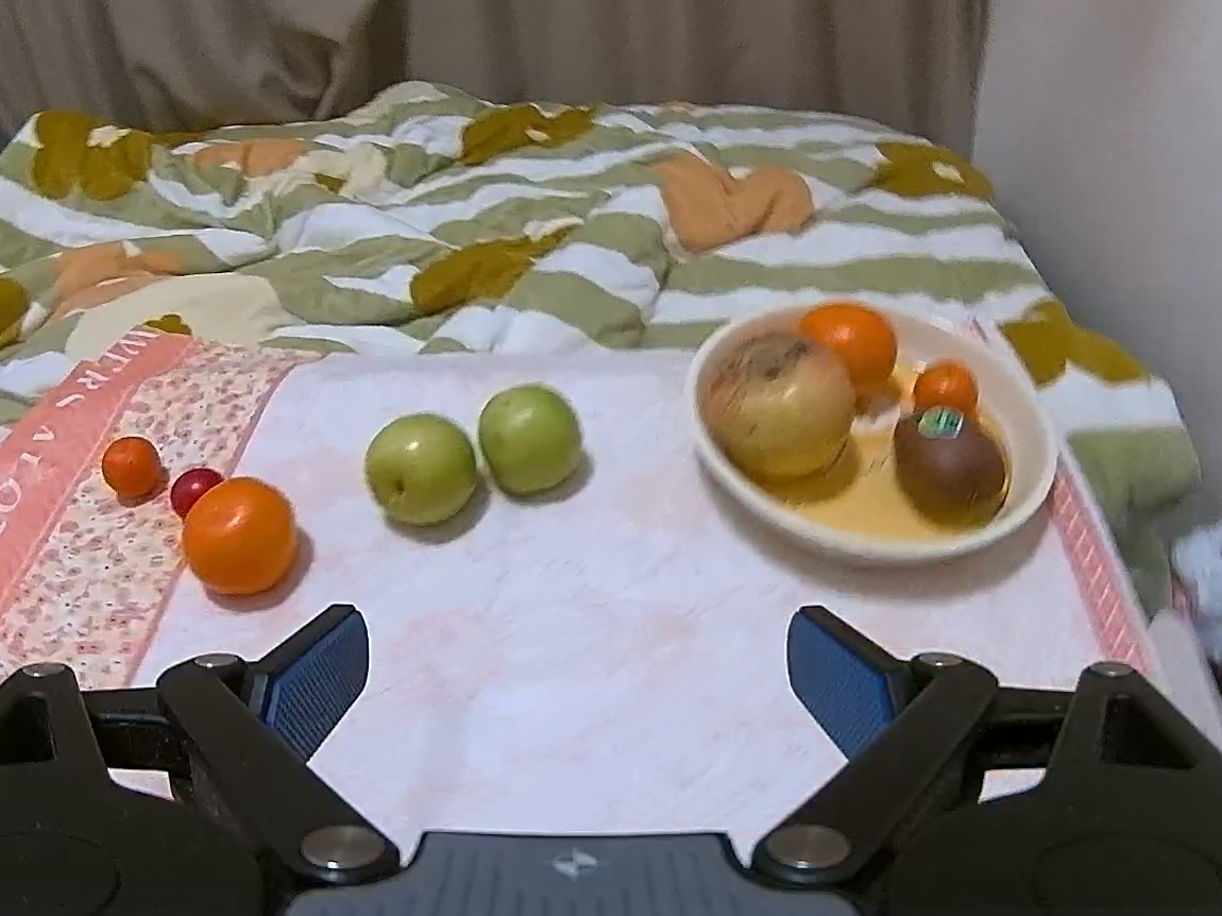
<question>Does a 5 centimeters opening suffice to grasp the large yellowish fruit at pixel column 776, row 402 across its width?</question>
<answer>nope</answer>
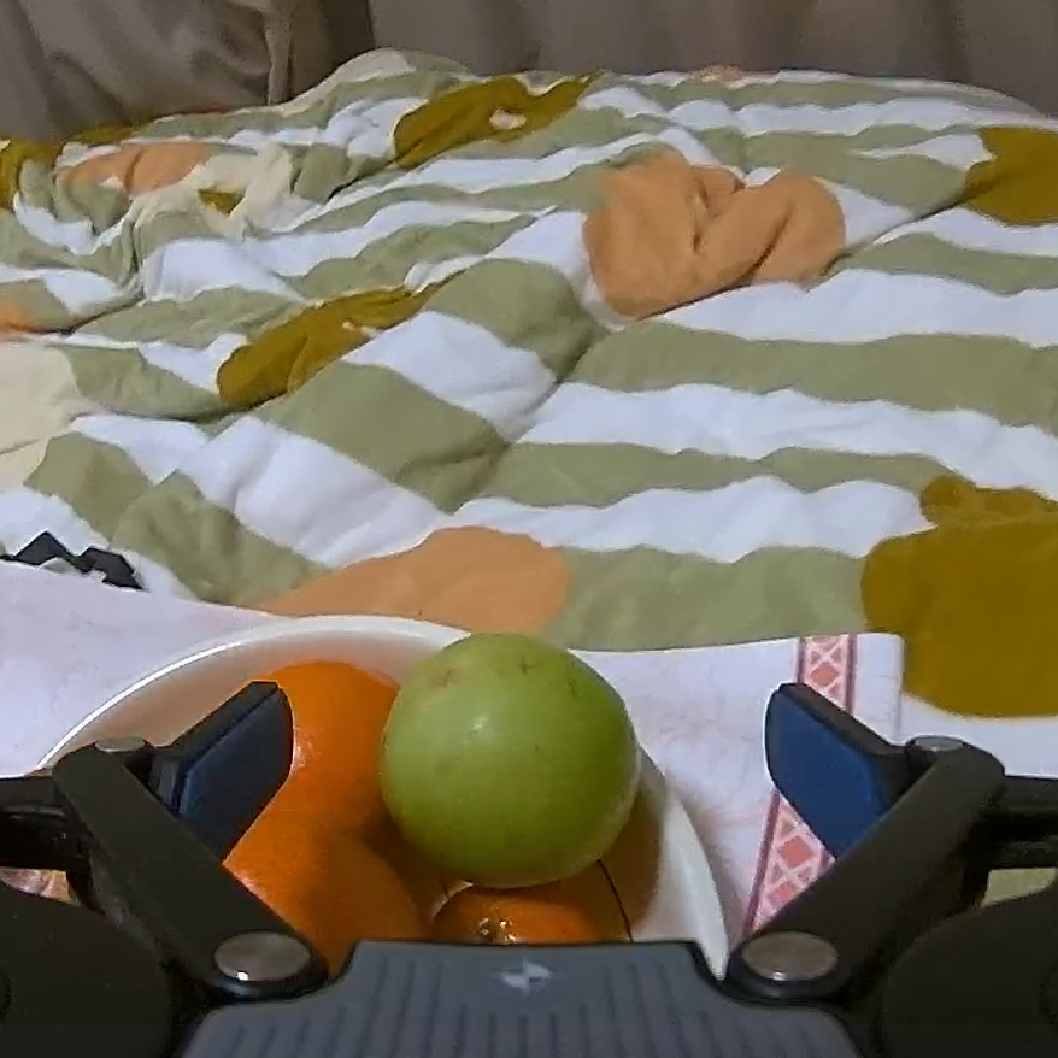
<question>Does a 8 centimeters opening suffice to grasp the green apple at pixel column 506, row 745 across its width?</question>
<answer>yep</answer>
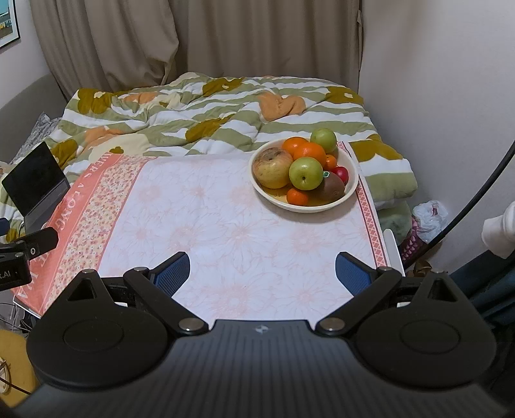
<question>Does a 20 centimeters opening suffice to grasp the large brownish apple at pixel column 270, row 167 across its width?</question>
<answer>yep</answer>
